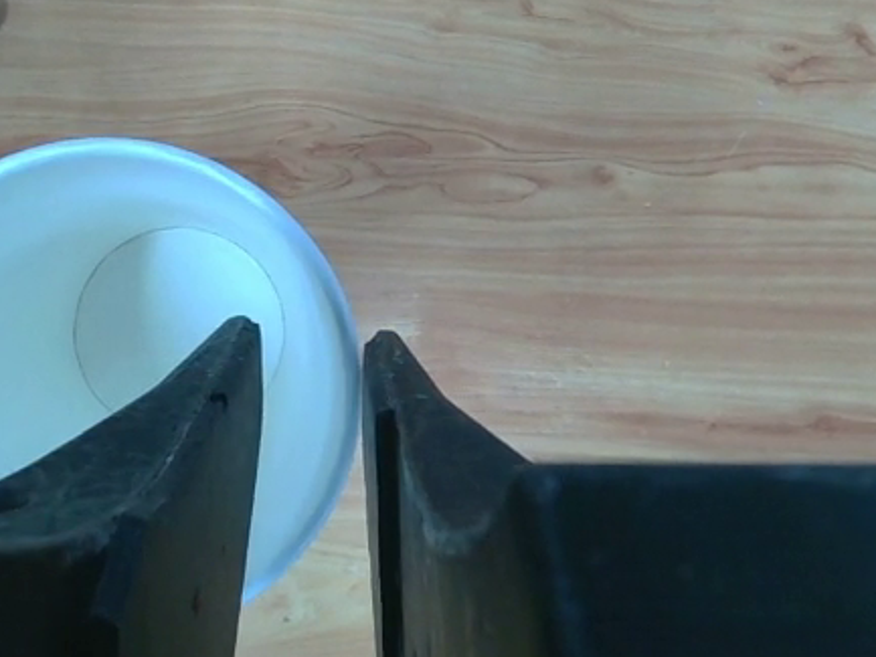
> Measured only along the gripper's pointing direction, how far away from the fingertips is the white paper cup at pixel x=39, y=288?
4.0 cm.
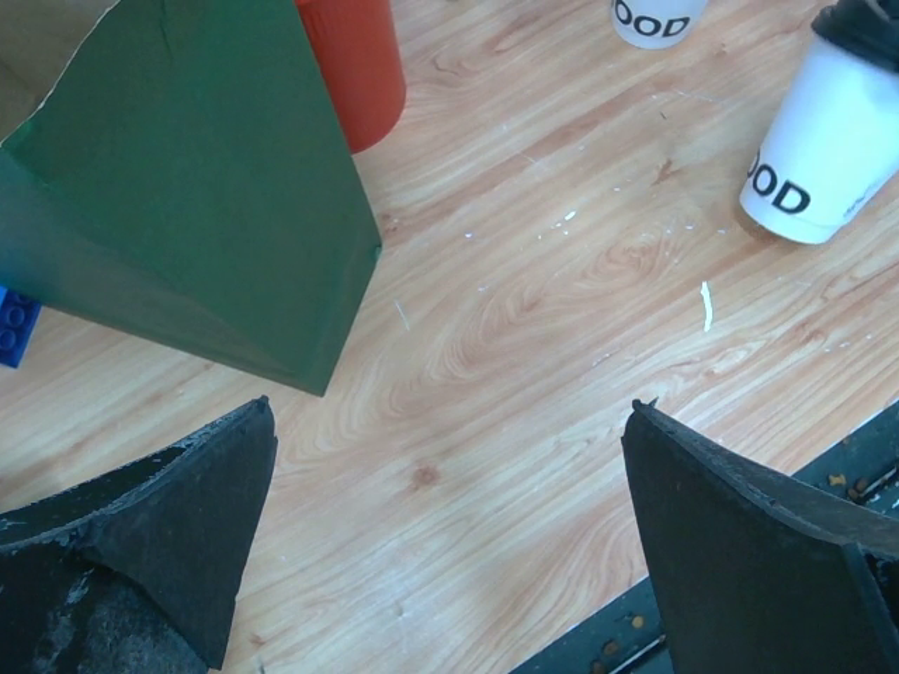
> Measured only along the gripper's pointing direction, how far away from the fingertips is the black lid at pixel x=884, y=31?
19.3 cm.
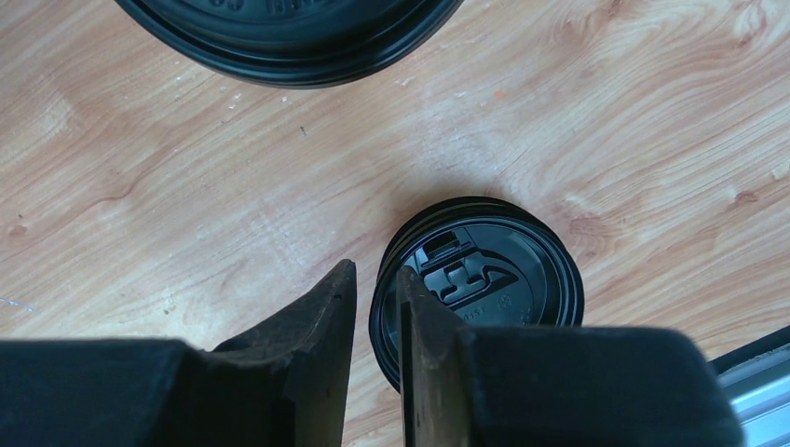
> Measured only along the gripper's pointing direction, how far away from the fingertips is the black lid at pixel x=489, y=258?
1.7 cm.
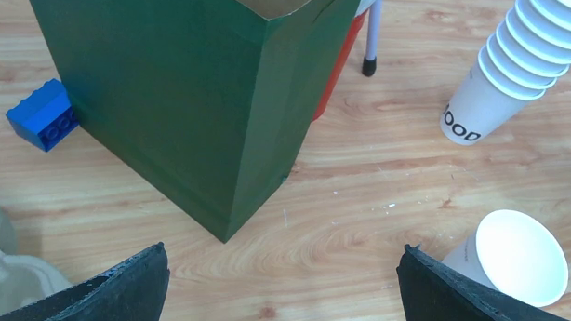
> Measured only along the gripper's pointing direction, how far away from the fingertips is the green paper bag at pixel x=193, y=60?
12.5 cm.
